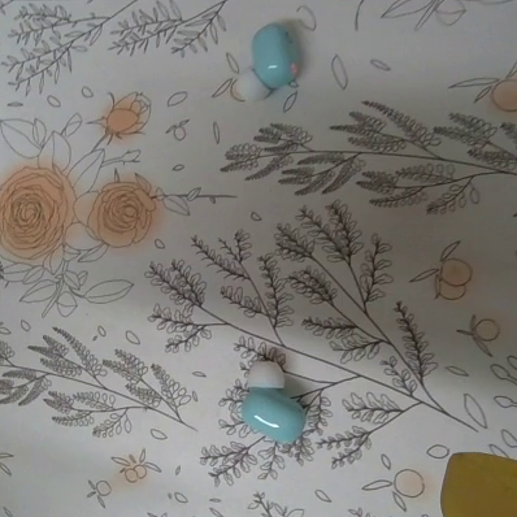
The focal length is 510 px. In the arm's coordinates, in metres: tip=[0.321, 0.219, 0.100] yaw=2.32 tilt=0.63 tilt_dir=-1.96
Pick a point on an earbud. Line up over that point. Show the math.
Earbud: at (272, 411)
Spot straight below the gripper: (271, 424)
Error right in the picture ≈ 0.000 m
Error up in the picture ≈ 0.004 m
Picture right, in the arm's axes = (cos(yaw), sin(yaw)) = (cos(2.32), sin(2.32)) = (-0.681, 0.732)
Picture up, in the arm's axes = (-sin(yaw), cos(yaw)) = (-0.732, -0.681)
Move = error right * picture right + error up * picture up = 0.000 * (-0.681, 0.732) + 0.004 * (-0.732, -0.681) = (-0.003, -0.003) m
New position = tip + move = (0.321, 0.219) + (-0.003, -0.003) = (0.318, 0.216) m
Length of the move = sqrt((-0.003)^2 + (-0.003)^2) = 0.004 m
Lined up before moving (within 0.02 m)? 0.004 < 0.02, so yes
